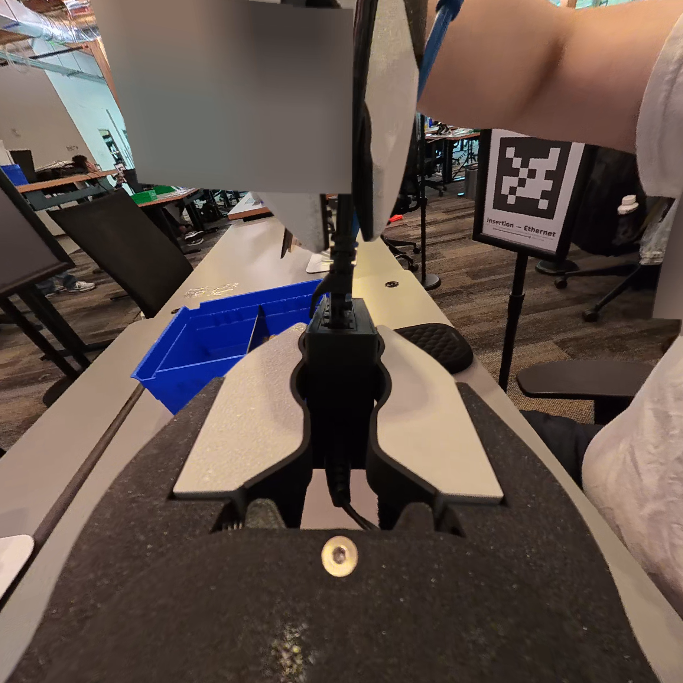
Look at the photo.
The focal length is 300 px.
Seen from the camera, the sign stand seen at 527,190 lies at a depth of 66.1 centimetres.
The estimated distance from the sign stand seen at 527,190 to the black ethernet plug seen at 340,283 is 76.4 centimetres.
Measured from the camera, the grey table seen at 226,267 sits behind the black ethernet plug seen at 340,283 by 107.1 centimetres.
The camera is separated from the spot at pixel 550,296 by 183.2 centimetres.
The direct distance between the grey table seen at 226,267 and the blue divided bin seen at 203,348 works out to 66.3 centimetres.
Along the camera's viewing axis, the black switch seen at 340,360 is 9.7 centimetres out.
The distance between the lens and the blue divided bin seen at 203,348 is 60.1 centimetres.
